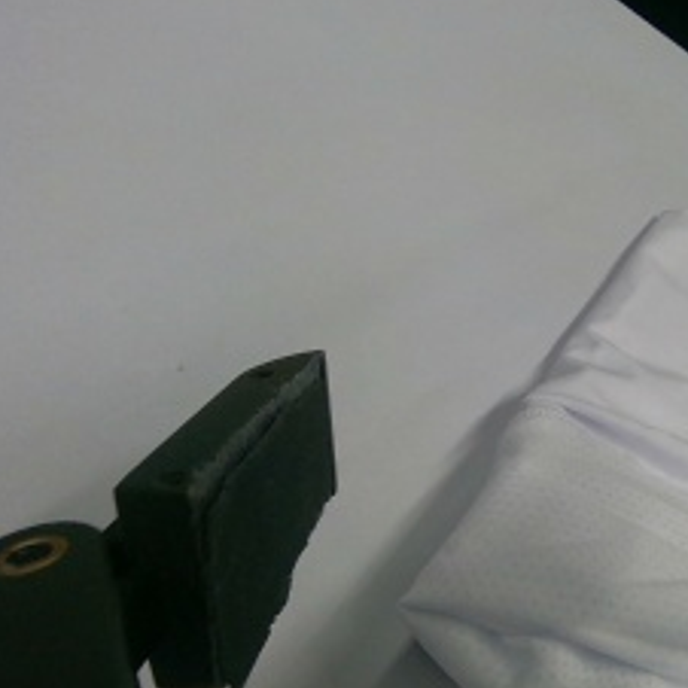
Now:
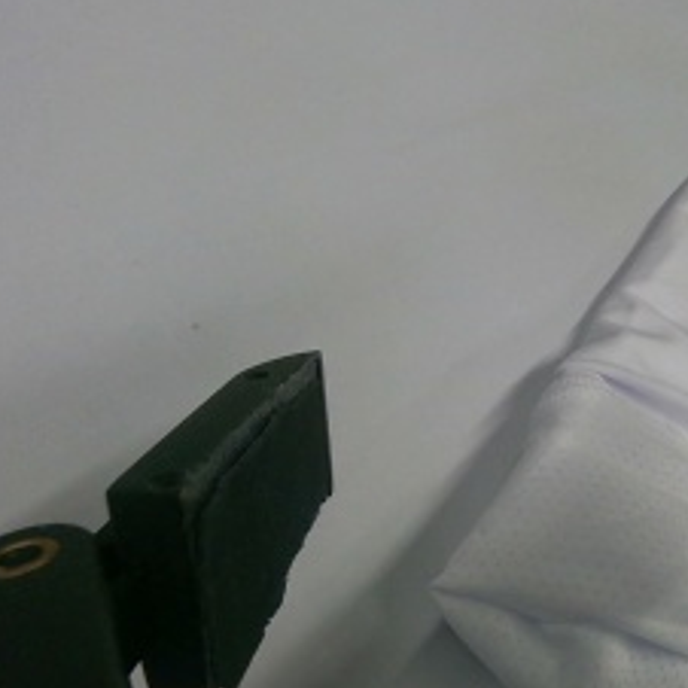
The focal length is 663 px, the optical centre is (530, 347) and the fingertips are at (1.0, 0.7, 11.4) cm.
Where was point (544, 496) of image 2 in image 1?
[505, 518]
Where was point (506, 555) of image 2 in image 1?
[469, 573]
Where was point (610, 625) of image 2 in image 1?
[565, 638]
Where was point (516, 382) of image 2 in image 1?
[482, 415]
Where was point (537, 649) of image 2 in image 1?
[497, 660]
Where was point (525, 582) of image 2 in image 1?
[485, 598]
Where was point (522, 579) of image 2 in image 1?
[483, 595]
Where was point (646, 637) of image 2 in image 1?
[599, 650]
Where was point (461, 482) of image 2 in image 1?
[430, 508]
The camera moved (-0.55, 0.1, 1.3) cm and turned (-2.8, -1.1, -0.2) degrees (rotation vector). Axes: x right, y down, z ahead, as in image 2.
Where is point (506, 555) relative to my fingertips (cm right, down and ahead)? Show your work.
Same point in image 1: (469, 573)
Lens distortion: small
Corrected for the turn = (469, 573) rotated by (2.8, 1.1, 0.2) degrees = (482, 537)
Disparity in x = 482 − 506 = -24 px
Pixels from centre = 482 − 530 = -48 px
Depth = (focal length × move right − pixels from centre × move ahead) / disparity = (663 × (-0.55) − (-48) × 1.3) / (-24) = (-364.65 − (-62.4)) / (-24) = -302.25 / (-24) = 12.6 cm
Right of the camera = (x − centre x) × depth / focal length = (506 − 530) × 12.6 / 663 = -0.5 cm
Down from the camera = (y − centre y) × depth / focal length = (555 − 347) × 12.6 / 663 = 4.0 cm
From the fingertips = (right, down, depth) − fingertips = (-0.5, 4.0, 12.6) − (1.0, 0.7, 11.4) = (-1.5, 3.3, 1.2) cm
If I closed now, would that point be between the fingertips? no
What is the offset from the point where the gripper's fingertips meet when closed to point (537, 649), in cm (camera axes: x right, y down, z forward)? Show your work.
Same point in image 1: (497, 660)
Lens distortion: small
Corrected for the turn = (497, 660) rotated by (2.8, 1.1, 0.2) degrees = (509, 621)
Disparity in x = 509 − 537 = -28 px
Pixels from centre = 509 − 530 = -21 px
Depth = (focal length × move right − pixels from centre × move ahead) / disparity = (663 × (-0.55) − (-21) × 1.3) / (-28) = (-364.65 − (-27.3)) / (-28) = -337.35 / (-28) = 12.0 cm
Right of the camera = (x − centre x) × depth / focal length = (537 − 530) × 12.0 / 663 = 0.1 cm
Down from the camera = (y − centre y) × depth / focal length = (649 − 347) × 12.0 / 663 = 5.5 cm
From the fingertips = (right, down, depth) − fingertips = (0.1, 5.5, 12.0) − (1.0, 0.7, 11.4) = (-0.9, 4.8, 0.6) cm
If I closed now, would that point be between the fingertips? no
